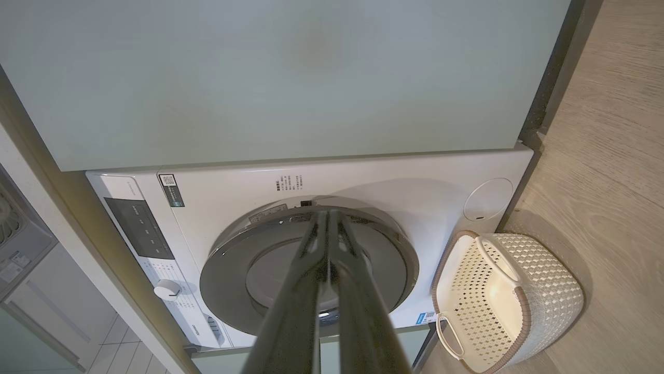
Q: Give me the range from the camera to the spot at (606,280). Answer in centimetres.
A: 37.7 cm
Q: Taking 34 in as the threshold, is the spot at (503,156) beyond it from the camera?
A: Nope
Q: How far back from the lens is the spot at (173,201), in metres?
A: 0.429 m
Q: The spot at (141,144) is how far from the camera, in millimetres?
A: 368 mm
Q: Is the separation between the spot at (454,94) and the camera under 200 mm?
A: Nope
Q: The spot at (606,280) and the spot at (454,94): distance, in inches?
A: 15.0 in
